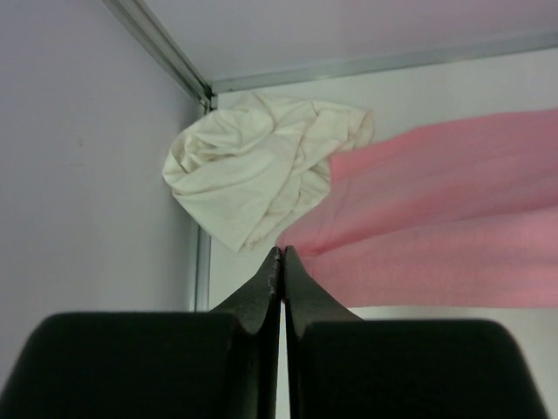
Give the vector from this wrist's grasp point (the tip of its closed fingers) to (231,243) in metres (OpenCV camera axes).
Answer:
(-0.078, 0.032, 0.371)

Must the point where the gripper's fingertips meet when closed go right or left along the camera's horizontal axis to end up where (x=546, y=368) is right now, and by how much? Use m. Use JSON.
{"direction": "right", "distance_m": 0.321}

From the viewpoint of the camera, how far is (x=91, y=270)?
37.9 cm

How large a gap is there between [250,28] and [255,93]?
10.1 centimetres

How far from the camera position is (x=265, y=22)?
19.13 inches

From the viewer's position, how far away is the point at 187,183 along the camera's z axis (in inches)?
20.43

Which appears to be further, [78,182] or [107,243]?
[107,243]

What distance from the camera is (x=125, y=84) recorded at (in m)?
0.451

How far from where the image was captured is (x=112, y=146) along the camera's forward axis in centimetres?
42.2

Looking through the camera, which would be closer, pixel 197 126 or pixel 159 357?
pixel 159 357

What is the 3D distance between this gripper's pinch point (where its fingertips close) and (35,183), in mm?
288

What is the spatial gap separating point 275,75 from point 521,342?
0.536 meters

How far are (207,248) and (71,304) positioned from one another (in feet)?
0.749

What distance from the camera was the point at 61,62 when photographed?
350mm

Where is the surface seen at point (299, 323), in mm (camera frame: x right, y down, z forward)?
(3, 24, 72)

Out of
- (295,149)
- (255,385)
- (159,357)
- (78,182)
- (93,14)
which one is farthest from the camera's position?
(295,149)

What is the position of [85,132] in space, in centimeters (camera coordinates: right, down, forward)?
(-22.2, -8.8, 37.9)

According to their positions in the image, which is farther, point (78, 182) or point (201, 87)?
point (201, 87)

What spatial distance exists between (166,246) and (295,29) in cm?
38.1

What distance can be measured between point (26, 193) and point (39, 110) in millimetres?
82

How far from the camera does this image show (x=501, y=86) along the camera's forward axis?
1.630ft

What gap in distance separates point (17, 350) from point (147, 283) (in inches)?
7.55

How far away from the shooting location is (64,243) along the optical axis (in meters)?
0.346

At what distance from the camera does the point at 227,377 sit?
35mm

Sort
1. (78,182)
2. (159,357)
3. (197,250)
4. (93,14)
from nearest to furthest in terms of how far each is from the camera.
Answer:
(159,357) < (78,182) < (93,14) < (197,250)

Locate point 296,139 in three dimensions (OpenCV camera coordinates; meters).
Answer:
(0.018, -0.108, 0.515)

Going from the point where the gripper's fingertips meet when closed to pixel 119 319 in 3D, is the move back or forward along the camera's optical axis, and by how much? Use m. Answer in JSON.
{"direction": "back", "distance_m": 0.115}
